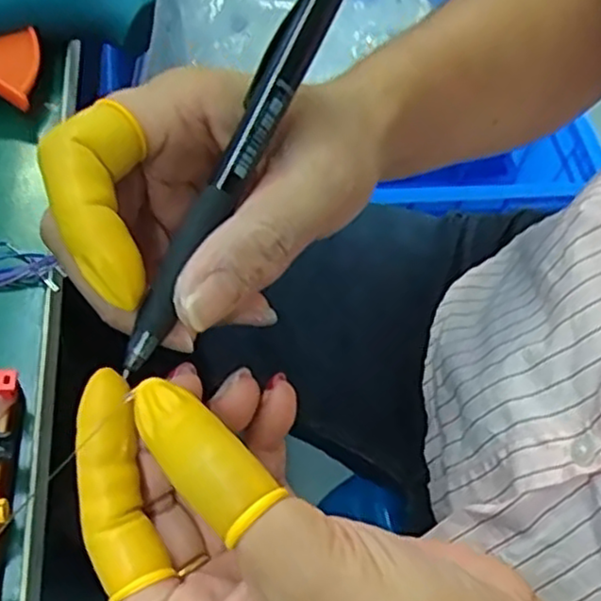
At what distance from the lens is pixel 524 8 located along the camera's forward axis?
348 millimetres

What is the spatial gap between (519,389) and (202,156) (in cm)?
19.9

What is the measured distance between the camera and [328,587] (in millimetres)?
161

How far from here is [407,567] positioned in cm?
17.3

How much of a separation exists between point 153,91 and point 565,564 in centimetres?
25.9

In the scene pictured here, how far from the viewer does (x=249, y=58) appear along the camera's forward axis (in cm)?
75.9

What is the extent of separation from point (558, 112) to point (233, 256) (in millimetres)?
265

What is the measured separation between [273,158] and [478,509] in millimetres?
203

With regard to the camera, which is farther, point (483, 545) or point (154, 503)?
point (483, 545)

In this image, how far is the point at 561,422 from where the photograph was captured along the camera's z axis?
1.057ft

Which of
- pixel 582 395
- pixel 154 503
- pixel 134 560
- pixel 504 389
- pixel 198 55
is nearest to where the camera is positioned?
pixel 134 560

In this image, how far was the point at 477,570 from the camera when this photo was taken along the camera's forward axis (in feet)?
0.65

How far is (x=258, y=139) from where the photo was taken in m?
0.21

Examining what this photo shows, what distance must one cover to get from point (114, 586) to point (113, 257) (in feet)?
0.30

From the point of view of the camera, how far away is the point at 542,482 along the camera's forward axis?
1.037 feet

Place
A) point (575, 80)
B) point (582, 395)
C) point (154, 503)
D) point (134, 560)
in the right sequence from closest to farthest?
1. point (134, 560)
2. point (154, 503)
3. point (582, 395)
4. point (575, 80)

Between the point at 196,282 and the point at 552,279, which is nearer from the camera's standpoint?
the point at 196,282

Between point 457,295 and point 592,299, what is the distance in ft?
0.41

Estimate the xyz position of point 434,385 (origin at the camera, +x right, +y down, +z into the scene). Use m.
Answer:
(0.077, 0.050, 0.420)

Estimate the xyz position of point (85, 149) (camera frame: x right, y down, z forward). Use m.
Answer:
(-0.059, -0.041, 0.194)

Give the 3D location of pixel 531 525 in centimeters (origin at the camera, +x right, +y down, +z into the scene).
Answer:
(10.2, 10.0, 32.2)

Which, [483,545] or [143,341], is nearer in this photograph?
[143,341]

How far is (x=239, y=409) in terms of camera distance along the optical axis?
216mm
